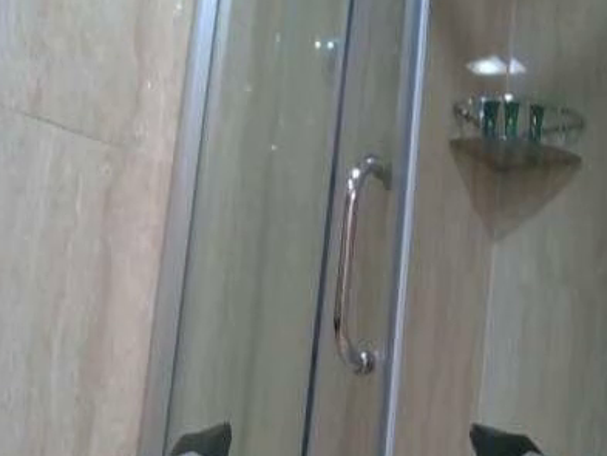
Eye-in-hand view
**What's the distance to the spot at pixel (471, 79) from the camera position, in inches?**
49.4 inches

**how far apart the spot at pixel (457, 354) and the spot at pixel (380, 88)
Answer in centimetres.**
82.9 centimetres

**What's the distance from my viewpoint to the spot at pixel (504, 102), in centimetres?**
120.8 centimetres

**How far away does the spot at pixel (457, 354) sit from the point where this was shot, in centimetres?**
120.1 centimetres

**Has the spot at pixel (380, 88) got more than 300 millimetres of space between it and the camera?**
yep

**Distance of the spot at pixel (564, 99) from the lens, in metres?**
1.194 metres

